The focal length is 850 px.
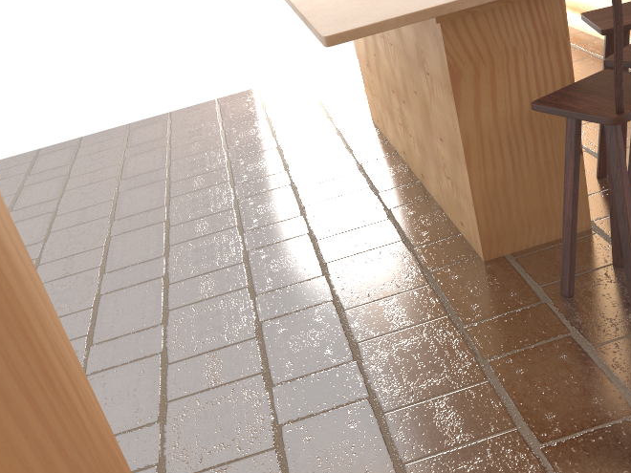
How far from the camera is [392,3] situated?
10.8ft

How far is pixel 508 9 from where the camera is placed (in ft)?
11.3

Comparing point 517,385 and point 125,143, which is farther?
point 125,143

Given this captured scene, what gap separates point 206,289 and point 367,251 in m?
0.84

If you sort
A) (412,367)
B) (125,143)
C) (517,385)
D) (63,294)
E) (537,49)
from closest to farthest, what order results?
(517,385) < (412,367) < (537,49) < (63,294) < (125,143)

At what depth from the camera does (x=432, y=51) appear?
12.1ft

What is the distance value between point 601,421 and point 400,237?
180cm

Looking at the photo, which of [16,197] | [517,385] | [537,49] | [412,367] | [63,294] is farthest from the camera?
[16,197]

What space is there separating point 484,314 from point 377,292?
58cm

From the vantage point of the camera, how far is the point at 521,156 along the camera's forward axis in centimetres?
372

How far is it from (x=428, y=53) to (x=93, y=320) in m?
2.14

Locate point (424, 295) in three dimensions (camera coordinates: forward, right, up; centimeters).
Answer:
(375, 48, -26)

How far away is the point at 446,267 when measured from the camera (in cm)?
394

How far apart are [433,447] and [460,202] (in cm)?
151

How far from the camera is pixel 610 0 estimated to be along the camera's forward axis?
20.1 ft

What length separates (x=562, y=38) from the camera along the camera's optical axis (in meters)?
3.53

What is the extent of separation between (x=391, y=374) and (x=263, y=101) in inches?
177

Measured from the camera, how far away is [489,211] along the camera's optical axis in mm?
3795

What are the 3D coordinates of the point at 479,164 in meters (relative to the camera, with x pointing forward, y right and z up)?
(3.70, 0.72, 0.32)

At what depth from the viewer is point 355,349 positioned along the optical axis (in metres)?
3.51

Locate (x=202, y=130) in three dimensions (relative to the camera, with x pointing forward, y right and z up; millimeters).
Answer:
(7051, -923, 867)

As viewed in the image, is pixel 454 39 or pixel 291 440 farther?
pixel 454 39

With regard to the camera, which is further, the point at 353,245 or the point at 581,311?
the point at 353,245
